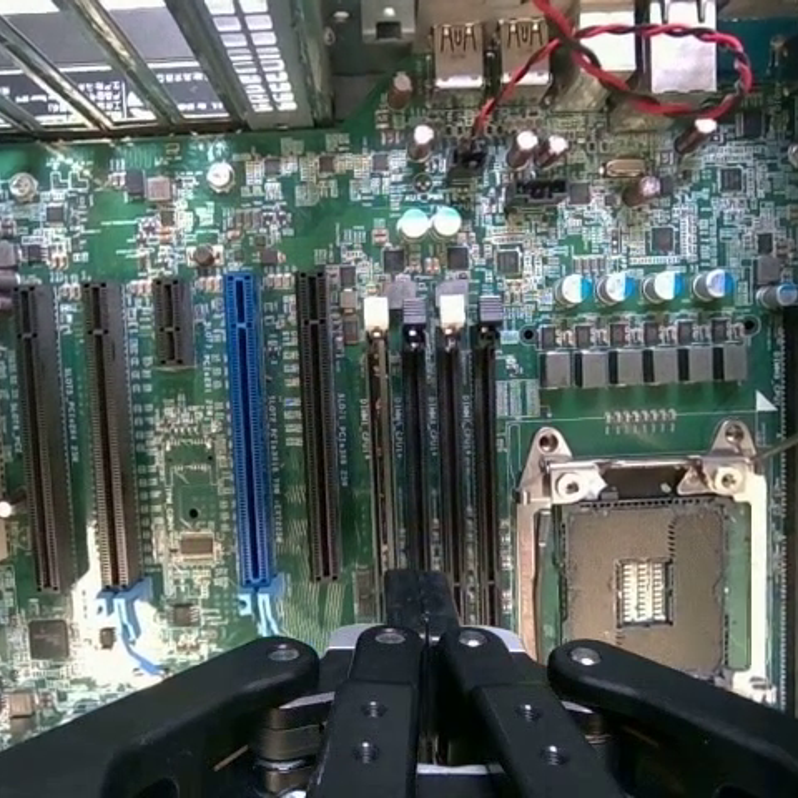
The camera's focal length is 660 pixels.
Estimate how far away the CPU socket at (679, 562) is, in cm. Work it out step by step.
Real span: about 7.6 cm
Opposite edges: (520, 568), (767, 560)
Span in pixels = sqrt((767 - 520)^2 + (568 - 560)^2) = 247 px
Distance = focal length * real span / span in pixels = 660 * 7.6 / 247 = 20.3 cm
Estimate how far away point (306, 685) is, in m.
0.10
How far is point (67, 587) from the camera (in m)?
0.20
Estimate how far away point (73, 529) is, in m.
0.20
